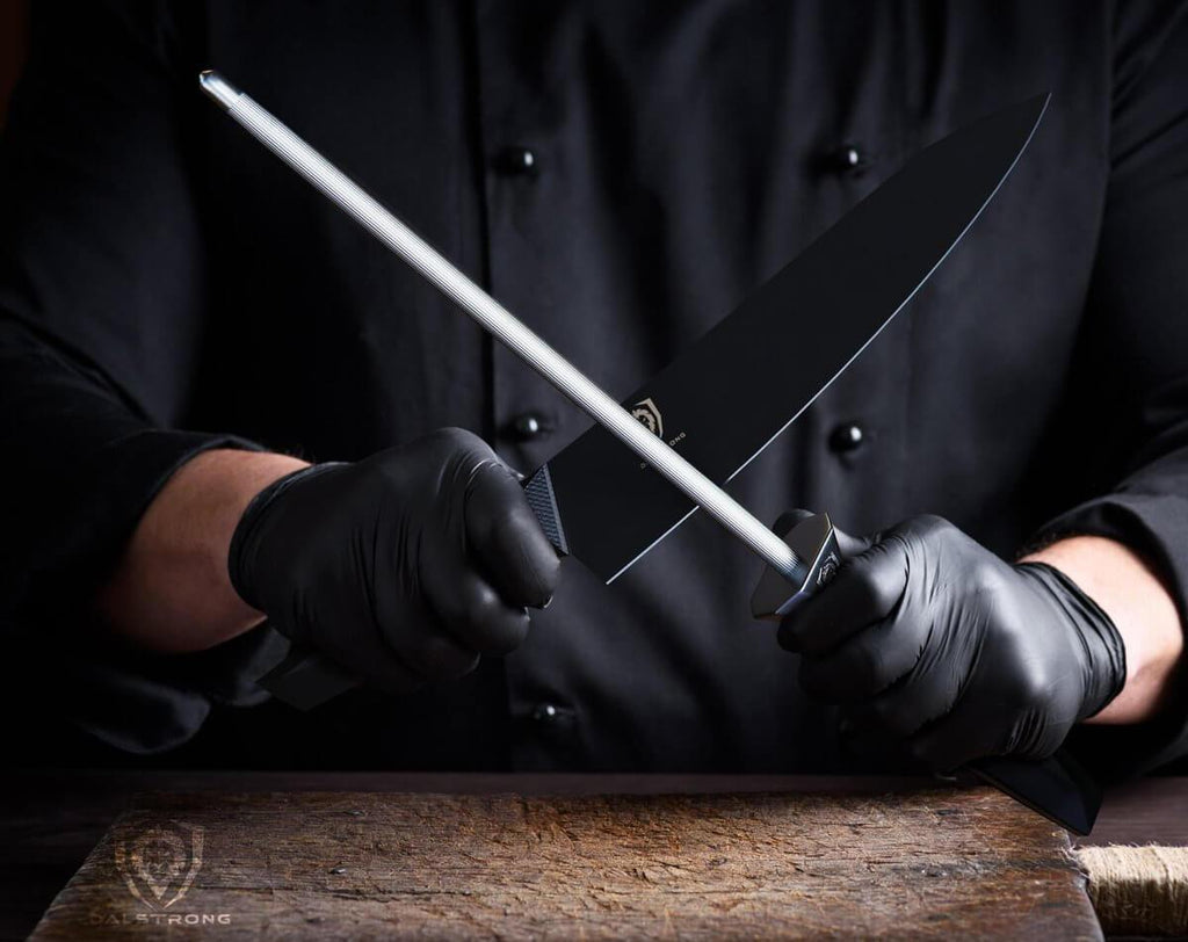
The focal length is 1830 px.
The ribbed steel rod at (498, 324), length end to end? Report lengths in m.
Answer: 0.245m.
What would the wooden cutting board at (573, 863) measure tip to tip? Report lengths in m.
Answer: 0.334m.
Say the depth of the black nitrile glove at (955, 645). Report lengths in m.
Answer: 0.635m.
